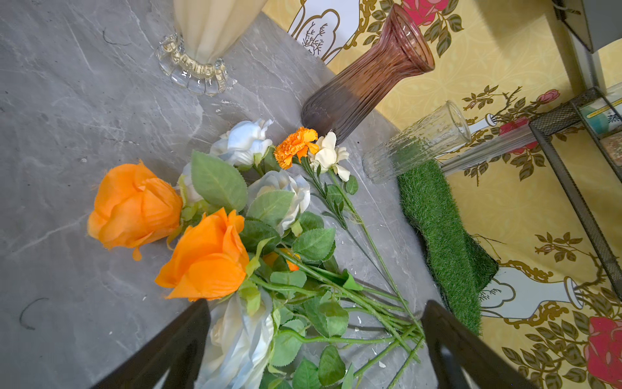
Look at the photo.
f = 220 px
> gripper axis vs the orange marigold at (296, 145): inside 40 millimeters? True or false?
true
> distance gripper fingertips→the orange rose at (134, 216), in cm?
15.6
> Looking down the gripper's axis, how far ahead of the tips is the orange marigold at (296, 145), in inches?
10.1
